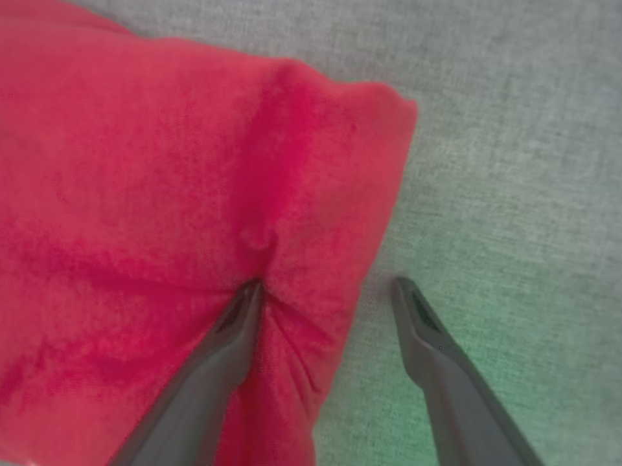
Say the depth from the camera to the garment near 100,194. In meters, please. About 0.099 m.
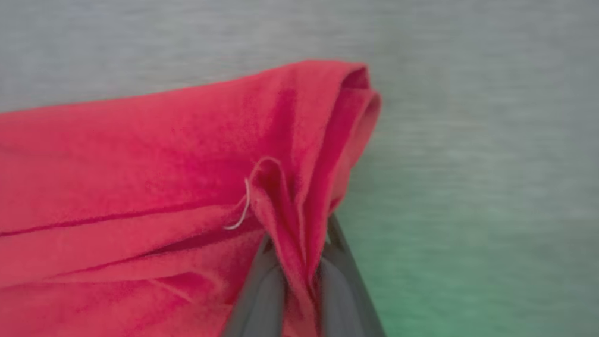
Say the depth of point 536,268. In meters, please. About 0.106 m.
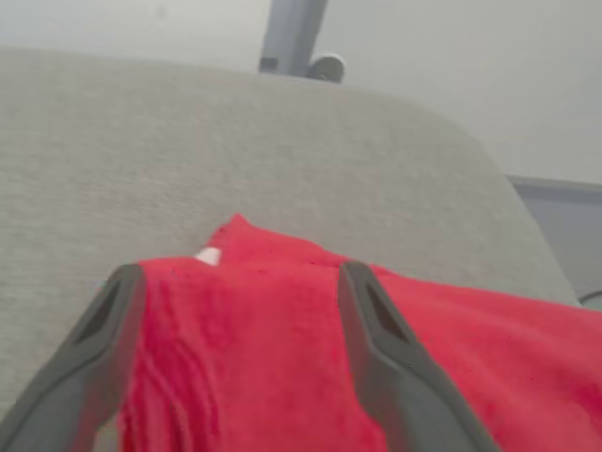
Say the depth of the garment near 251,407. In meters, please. About 0.166 m.
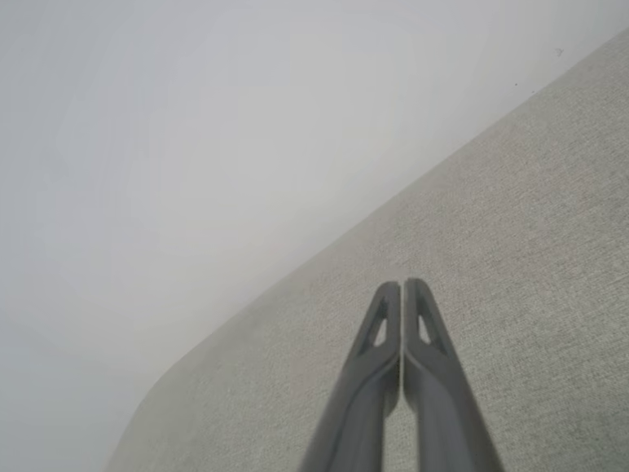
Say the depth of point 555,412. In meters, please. About 0.170 m.
